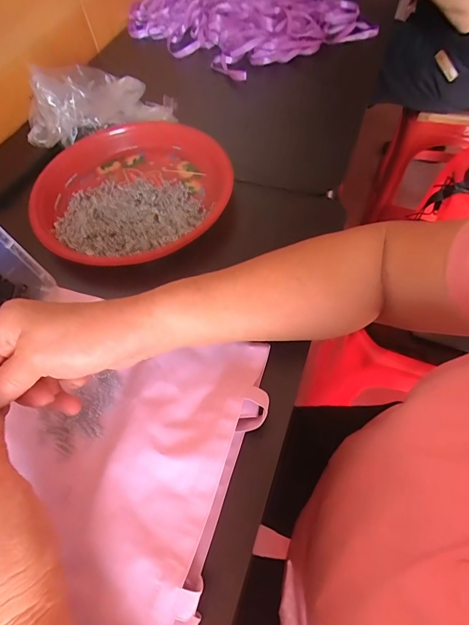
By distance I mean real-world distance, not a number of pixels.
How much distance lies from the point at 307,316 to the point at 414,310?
8.8cm

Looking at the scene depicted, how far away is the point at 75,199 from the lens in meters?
0.460

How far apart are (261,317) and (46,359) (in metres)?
0.155

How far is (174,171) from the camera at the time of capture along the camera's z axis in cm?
47.7

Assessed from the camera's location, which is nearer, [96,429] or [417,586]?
[417,586]

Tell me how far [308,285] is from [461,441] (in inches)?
5.79

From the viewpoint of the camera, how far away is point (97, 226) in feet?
1.382

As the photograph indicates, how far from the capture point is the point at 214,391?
12.26 inches

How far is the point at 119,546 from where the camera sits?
25.0 centimetres

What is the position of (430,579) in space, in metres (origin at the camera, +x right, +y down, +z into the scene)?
(0.103, 0.141, 0.193)

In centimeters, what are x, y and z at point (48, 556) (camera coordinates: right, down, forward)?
(-10.8, 14.1, 21.1)

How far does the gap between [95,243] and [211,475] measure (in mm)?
279

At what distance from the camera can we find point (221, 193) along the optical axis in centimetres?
42.9

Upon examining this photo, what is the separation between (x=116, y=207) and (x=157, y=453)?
0.290 m

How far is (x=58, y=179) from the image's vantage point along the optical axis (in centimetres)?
48.0

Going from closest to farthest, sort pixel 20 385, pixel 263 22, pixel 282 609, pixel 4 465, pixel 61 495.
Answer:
pixel 4 465, pixel 20 385, pixel 61 495, pixel 282 609, pixel 263 22

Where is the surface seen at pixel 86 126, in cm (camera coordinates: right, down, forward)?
(-19.6, -24.6, 48.5)

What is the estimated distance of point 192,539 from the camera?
0.819 feet

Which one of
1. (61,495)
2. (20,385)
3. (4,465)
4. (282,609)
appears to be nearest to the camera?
(4,465)

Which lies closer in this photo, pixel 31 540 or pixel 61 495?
pixel 31 540

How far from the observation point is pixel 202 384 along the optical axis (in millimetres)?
317

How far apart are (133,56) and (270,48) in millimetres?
293

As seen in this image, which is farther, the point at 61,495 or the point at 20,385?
the point at 61,495
